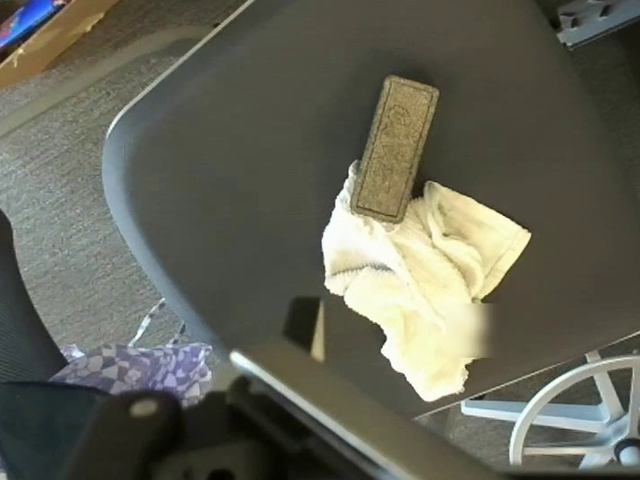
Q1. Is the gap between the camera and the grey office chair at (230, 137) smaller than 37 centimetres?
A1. no

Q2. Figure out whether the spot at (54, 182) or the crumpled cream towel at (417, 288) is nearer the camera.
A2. crumpled cream towel at (417, 288)

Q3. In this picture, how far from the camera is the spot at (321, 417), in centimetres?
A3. 9.6

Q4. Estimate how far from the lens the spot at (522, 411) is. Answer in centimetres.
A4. 142.6

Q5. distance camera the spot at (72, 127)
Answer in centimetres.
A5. 159.2

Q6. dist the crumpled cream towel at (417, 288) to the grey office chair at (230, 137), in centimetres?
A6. 23.3

